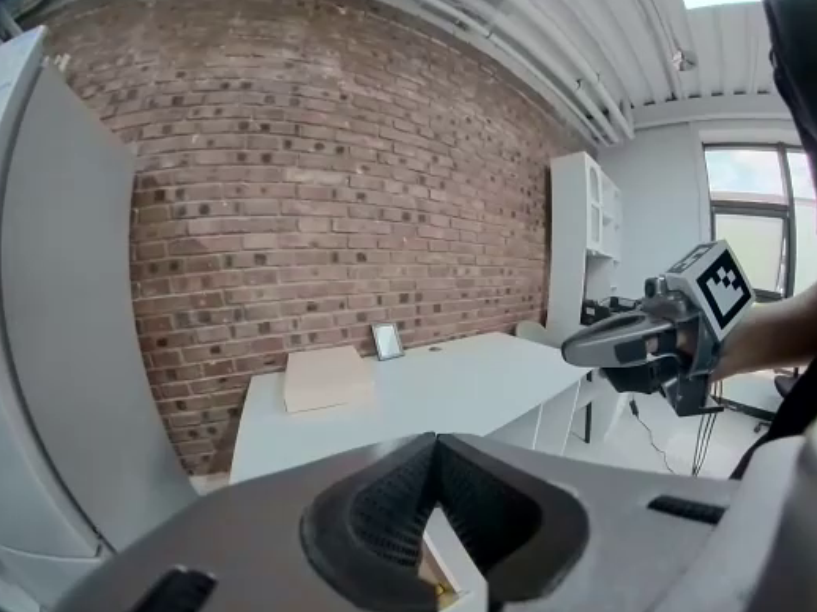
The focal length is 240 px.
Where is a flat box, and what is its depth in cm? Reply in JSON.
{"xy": [324, 382], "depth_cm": 57.9}
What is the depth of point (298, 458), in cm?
38.2
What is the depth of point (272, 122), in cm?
58.1
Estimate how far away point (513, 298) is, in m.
1.44
